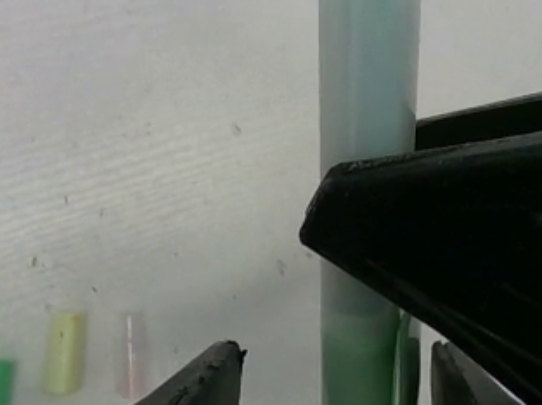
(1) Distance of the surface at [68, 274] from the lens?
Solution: Depth: 27.7 cm.
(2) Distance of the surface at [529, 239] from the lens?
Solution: Depth: 9.0 cm.
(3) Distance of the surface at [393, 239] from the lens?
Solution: Depth: 10.1 cm.
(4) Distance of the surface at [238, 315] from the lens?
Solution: Depth: 29.8 cm.
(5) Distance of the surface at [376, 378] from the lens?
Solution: Depth: 12.1 cm.
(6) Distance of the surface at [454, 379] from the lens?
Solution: Depth: 11.4 cm.
